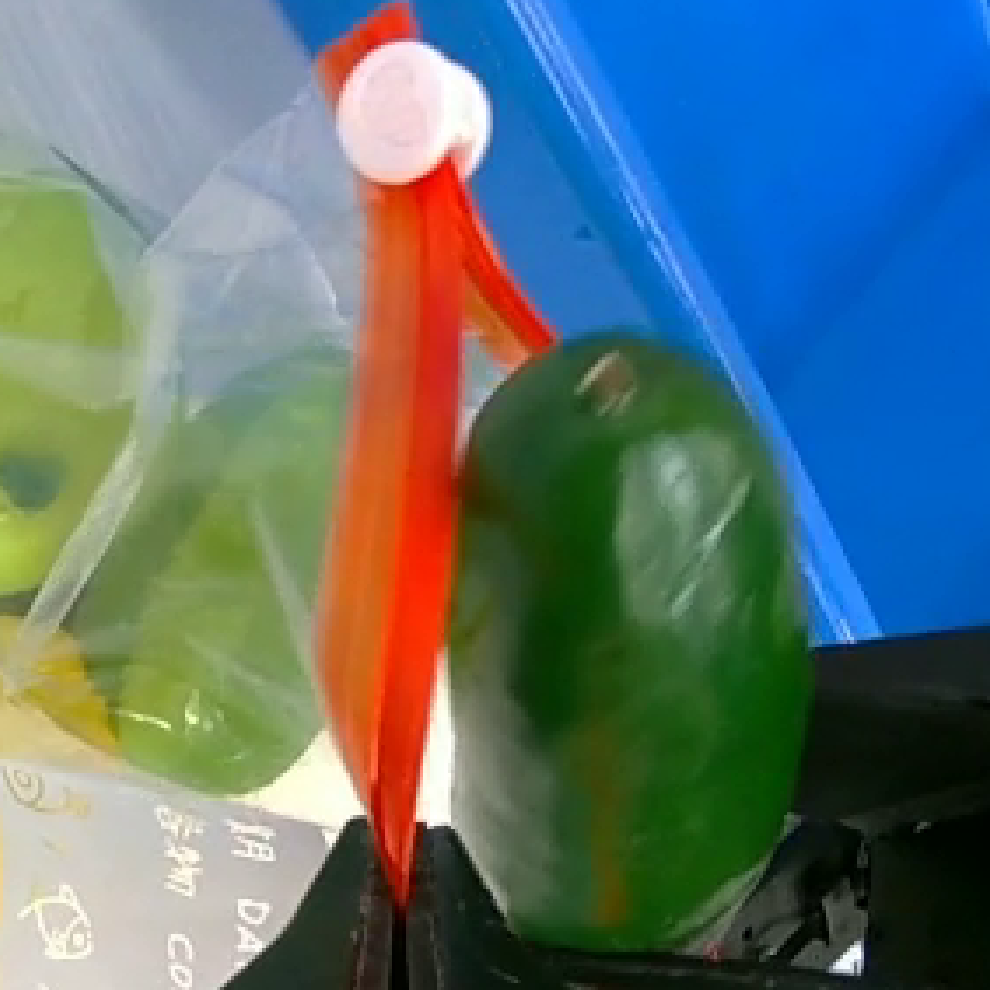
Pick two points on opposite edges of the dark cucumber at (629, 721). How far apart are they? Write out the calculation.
Real span ≈ 8.0 cm
Edges: (629, 337), (629, 949)
Span in the image = 949 - 337 = 612 px
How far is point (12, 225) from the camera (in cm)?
30.7
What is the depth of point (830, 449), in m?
0.457
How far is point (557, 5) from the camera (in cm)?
24.6
